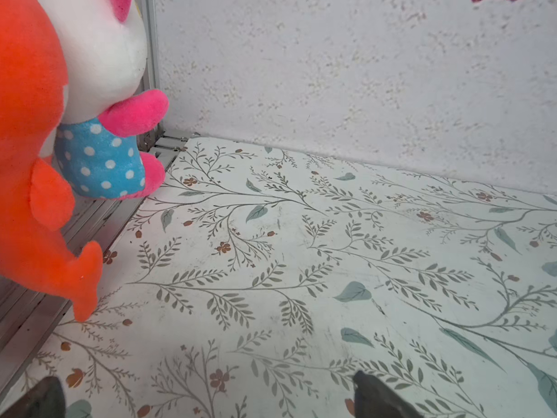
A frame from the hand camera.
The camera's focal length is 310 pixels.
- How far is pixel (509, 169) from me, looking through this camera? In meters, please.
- 0.448 meters
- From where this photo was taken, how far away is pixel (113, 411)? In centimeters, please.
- 16.9 centimeters
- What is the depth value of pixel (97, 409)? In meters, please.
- 0.168 meters
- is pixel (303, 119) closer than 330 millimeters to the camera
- no
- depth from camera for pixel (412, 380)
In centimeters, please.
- 21.9 centimeters
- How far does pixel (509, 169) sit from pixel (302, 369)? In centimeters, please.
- 38.5 centimeters
